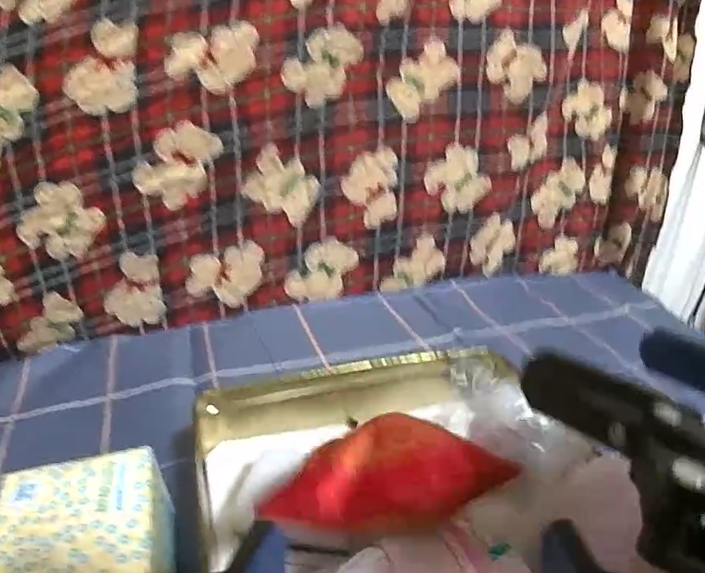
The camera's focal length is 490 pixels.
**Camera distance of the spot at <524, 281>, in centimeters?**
Maybe 56.9 cm.

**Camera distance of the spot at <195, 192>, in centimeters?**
Maybe 41.1 cm.

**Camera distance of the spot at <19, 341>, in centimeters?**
Maybe 38.6 cm.

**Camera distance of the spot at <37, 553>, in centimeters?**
Maybe 15.3 cm.

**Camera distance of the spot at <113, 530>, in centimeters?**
Maybe 16.9 cm.

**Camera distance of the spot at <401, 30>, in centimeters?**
Maybe 42.2 cm.

